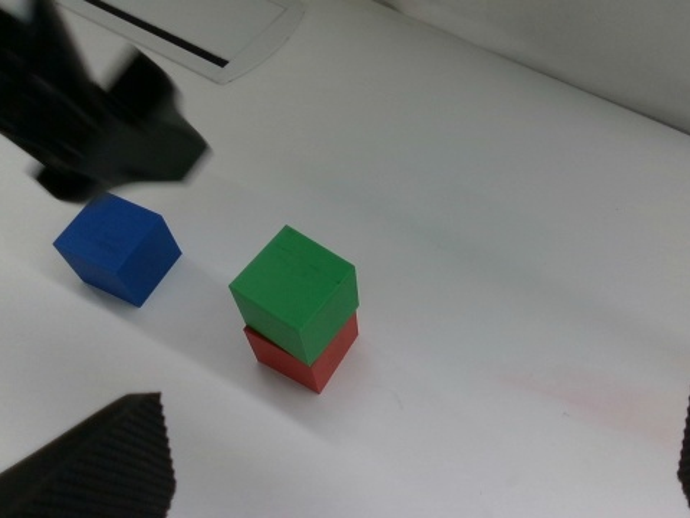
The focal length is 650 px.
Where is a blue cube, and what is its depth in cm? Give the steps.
Pixel: (115, 245)
Edges: (79, 215), (160, 278)
Size in pixels = sqrt((160 - 79)**2 + (278 - 215)**2) = 103 px
Physical size ~ 6.8 cm
Distance from the camera = focal length * physical size / size in pixels = 650 * 6.8 / 103 = 42.9 cm
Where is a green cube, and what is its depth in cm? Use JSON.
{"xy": [295, 287], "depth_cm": 36.4}
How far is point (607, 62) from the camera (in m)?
0.57
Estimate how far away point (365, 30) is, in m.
0.62
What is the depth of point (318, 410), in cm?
43.3
